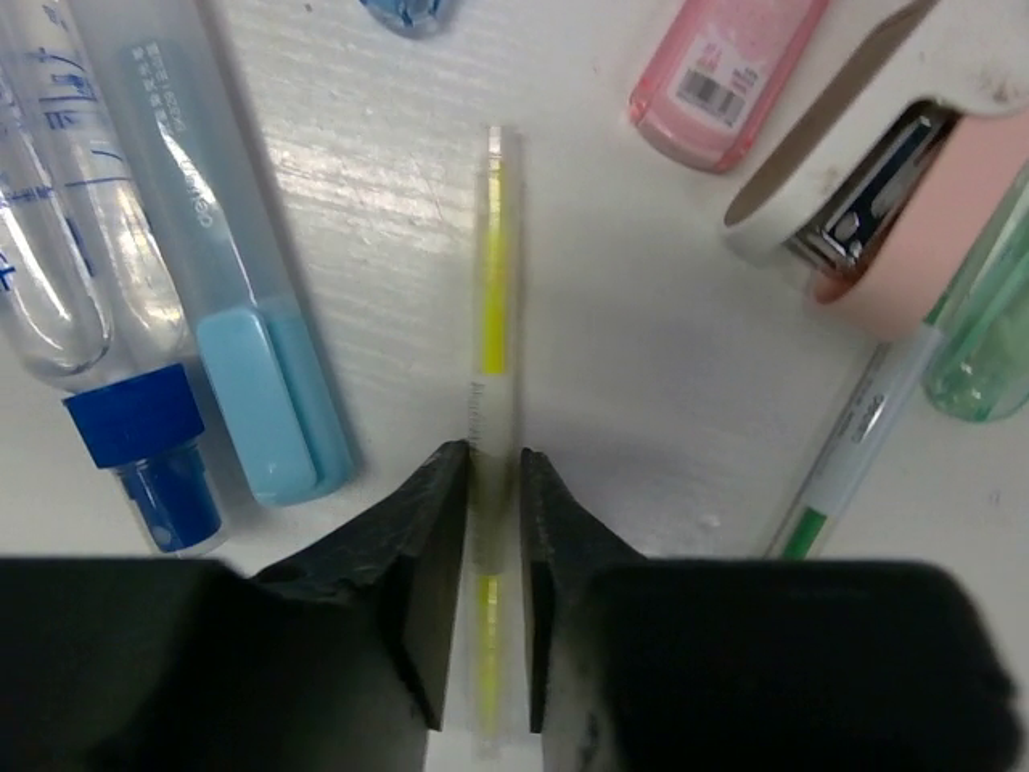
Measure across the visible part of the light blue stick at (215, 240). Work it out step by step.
Physical span ≈ 2.4 cm
Edges: (166, 259), (276, 217)
Span in the image = sqrt((276 - 166)^2 + (259 - 217)^2) = 118 px
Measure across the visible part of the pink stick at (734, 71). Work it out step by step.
Physical span ≈ 2.6 cm
Edges: (666, 34), (777, 95)
Span in the image = sqrt((777 - 666)^2 + (95 - 34)^2) = 127 px
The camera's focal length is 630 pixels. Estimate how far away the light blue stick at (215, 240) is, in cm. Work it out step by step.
Distance from the camera = focal length * physical span / span in the image = 630 * 2.4 / 118 = 12.8 cm
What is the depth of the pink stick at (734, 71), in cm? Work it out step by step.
Distance from the camera = focal length * physical span / span in the image = 630 * 2.6 / 127 = 12.9 cm
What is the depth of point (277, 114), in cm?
13.6
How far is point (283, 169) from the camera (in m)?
0.138
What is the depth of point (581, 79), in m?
0.135
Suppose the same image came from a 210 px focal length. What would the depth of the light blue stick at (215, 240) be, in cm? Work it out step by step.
Distance from the camera = focal length * physical span / span in the image = 210 * 2.4 / 118 = 4.3 cm
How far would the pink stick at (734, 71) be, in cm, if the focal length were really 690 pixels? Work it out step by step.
Distance from the camera = focal length * physical span / span in the image = 690 * 2.6 / 127 = 14.1 cm
